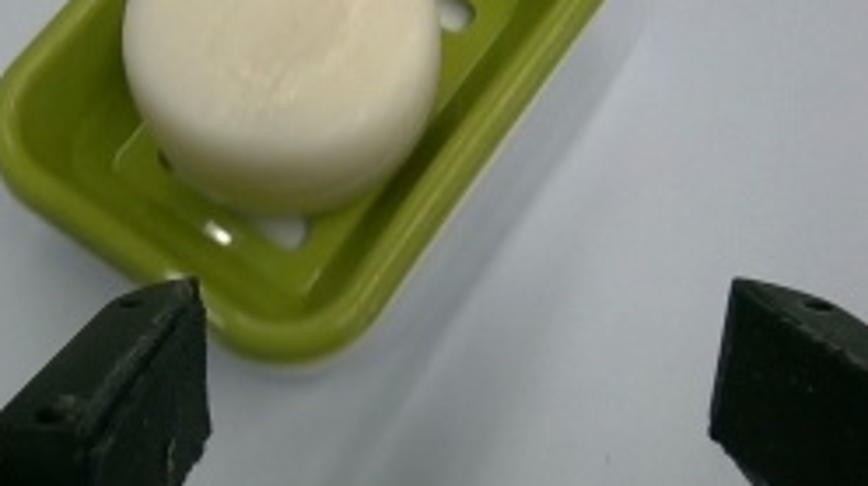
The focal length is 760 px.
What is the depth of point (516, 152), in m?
0.195
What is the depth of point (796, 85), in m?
0.200
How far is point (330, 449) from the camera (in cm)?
17.4
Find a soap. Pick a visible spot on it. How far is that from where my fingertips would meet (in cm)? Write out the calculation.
Where the fingertips would meet: pixel (464, 323), depth ~ 11.2 cm
Soap: pixel (288, 40), depth ~ 14.6 cm
Forward = object depth - fingertip depth = 14.6 - 11.2 = 3.4 cm
Right of the fingertips ~ -3.1 cm
Down from the fingertips ~ -5.3 cm
Distance = sqrt(forward**2 + right**2 + down**2) = sqrt(3.4**2 + (-3.1)**2 + (-5.3)**2) = 7.0 cm
